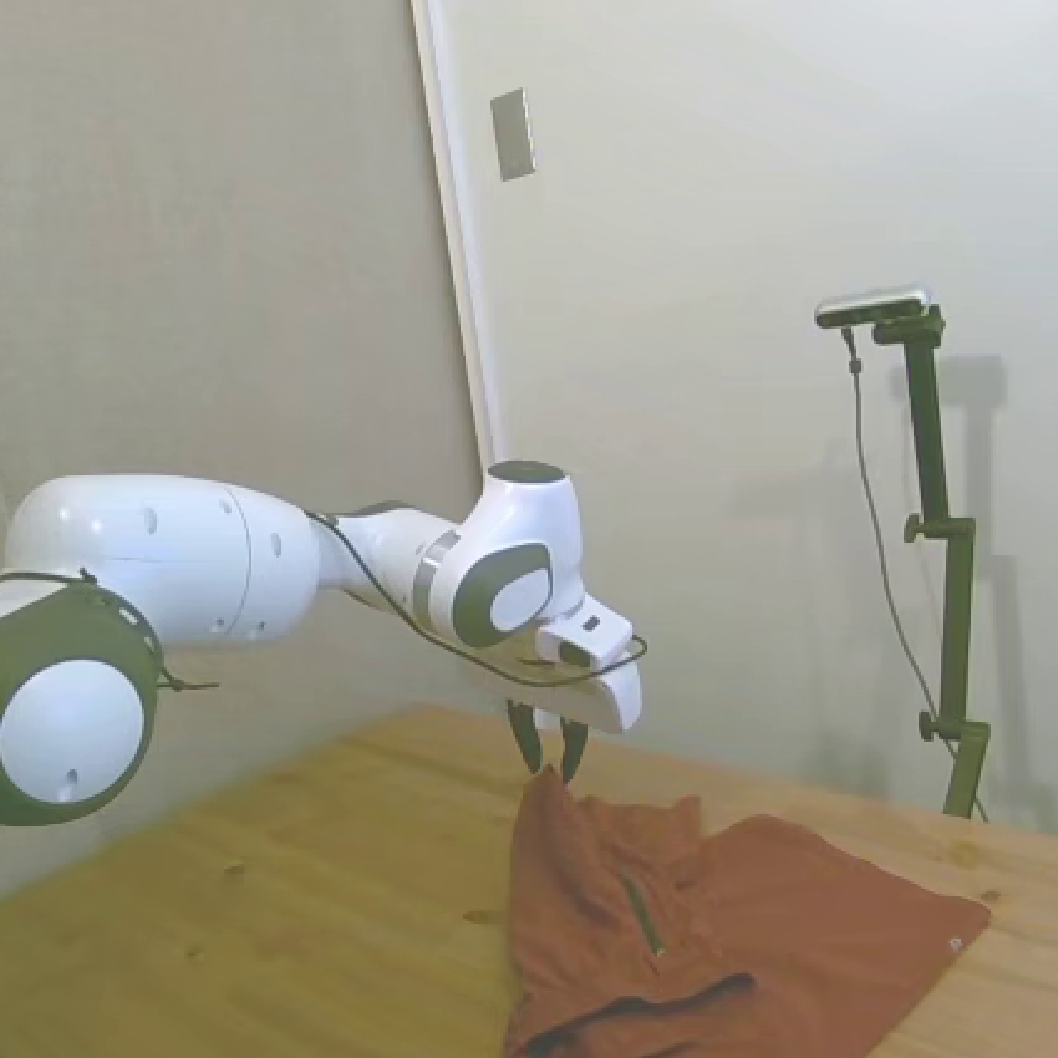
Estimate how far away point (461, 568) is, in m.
0.784
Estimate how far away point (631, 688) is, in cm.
90.8
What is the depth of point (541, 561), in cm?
81.7
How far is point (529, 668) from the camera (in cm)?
95.5
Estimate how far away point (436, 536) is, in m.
0.817
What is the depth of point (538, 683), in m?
0.953
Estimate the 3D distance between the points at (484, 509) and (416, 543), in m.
0.063
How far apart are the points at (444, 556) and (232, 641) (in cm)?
22.3
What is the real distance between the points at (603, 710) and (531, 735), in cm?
12.0
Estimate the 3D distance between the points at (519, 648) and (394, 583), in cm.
14.3
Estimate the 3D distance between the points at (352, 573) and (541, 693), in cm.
23.2
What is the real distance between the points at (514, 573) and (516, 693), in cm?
22.0
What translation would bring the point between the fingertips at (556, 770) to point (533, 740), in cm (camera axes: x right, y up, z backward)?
-2.3, 3.4, 2.0
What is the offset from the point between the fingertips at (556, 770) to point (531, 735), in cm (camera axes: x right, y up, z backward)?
-2.5, 4.0, 2.2
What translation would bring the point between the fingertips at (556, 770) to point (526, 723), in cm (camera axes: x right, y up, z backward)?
-3.0, 5.3, 2.7
